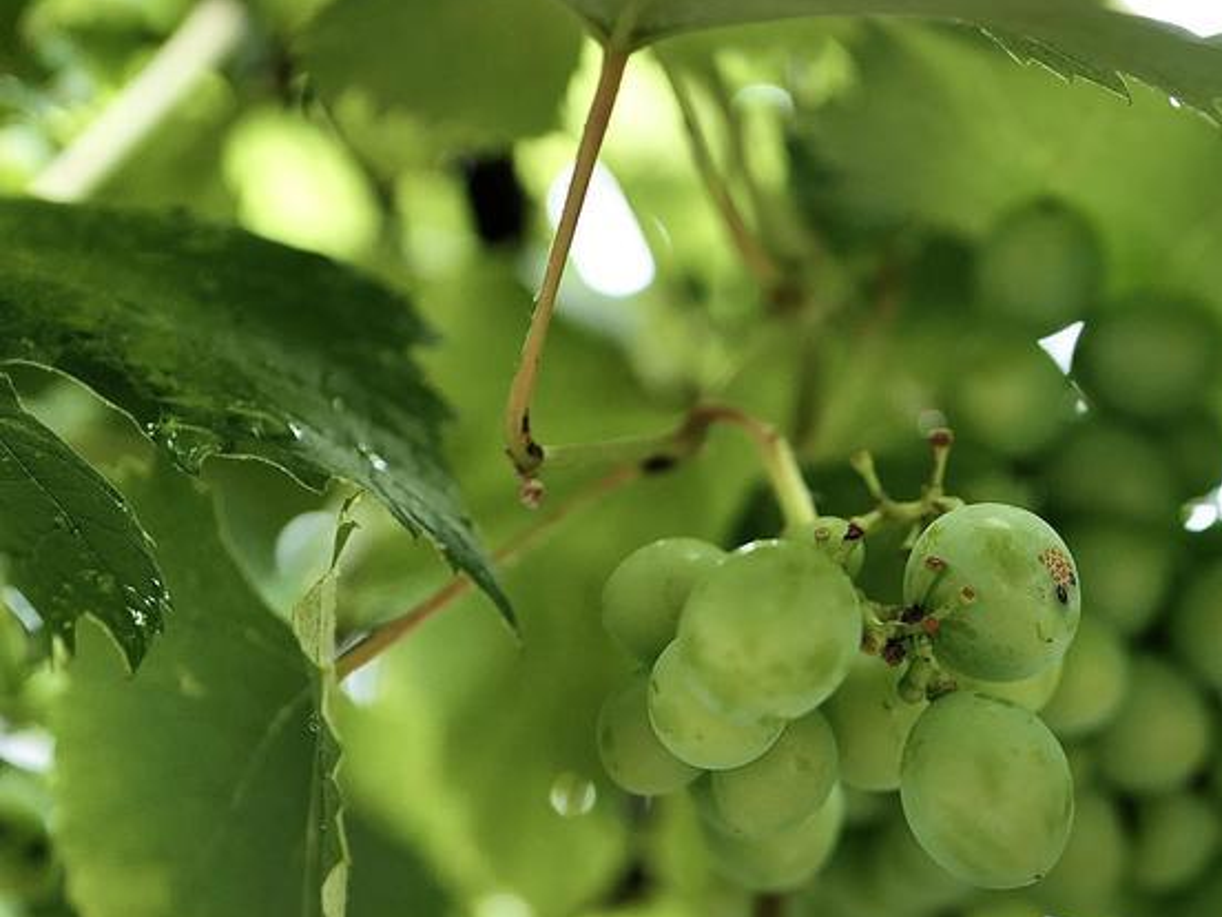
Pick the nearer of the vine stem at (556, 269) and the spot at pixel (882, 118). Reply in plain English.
Between the vine stem at (556, 269) and the spot at pixel (882, 118), the one more in the foreground is the vine stem at (556, 269).

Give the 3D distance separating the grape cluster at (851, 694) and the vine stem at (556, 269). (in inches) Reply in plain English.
The distance separating the grape cluster at (851, 694) and the vine stem at (556, 269) is roughly 2.1 inches.

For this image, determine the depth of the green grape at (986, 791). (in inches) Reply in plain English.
The green grape at (986, 791) has a depth from the camera of 10.9 inches.

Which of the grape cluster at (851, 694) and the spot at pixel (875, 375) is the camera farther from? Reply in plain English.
Measured from the camera, the farther of the grape cluster at (851, 694) and the spot at pixel (875, 375) is the spot at pixel (875, 375).

